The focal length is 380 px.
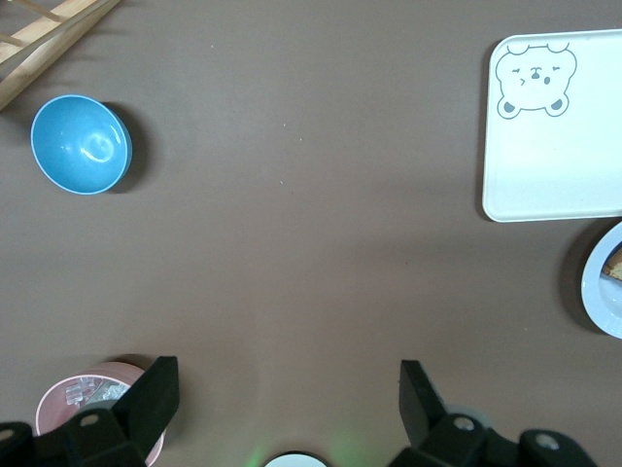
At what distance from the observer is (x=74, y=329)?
25.36 inches

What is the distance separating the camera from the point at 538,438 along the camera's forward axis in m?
0.097

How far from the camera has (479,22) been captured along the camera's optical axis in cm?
52.8

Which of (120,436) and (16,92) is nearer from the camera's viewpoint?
(120,436)

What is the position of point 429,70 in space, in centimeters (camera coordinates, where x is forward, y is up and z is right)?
(54.3, 24.2, 16.7)

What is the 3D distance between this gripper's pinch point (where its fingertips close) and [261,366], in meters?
0.525

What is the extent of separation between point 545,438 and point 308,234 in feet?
1.684

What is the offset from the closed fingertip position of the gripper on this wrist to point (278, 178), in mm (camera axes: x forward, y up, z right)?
(417, 153, -45)

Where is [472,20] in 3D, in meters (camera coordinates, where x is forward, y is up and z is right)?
(0.527, 0.306, 0.224)

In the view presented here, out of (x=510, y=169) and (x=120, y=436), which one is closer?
(x=120, y=436)

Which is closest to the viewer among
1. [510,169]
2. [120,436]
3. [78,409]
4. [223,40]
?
[120,436]

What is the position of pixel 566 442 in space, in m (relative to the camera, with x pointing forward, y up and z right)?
(0.095, -0.052, 0.064)

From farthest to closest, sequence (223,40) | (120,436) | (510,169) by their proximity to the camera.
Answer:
1. (510,169)
2. (223,40)
3. (120,436)

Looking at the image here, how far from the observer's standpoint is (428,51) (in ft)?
1.761

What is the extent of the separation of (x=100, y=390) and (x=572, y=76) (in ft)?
2.880

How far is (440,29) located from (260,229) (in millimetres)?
392

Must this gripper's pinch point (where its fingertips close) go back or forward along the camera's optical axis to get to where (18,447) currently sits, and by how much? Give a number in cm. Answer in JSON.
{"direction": "back", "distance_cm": 7.0}

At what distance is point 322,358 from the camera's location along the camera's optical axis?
652 mm

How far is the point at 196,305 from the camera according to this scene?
632mm

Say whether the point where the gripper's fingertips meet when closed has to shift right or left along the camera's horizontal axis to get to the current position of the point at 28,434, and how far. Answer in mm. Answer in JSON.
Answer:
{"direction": "left", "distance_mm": 65}

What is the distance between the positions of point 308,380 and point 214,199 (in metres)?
0.352

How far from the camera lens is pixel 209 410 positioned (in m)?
0.679

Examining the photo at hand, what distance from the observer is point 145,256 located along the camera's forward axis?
61.3cm

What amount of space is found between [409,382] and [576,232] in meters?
0.604

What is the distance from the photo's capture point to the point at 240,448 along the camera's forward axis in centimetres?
69.8

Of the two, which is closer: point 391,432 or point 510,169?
point 510,169

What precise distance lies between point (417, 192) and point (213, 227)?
0.325 metres
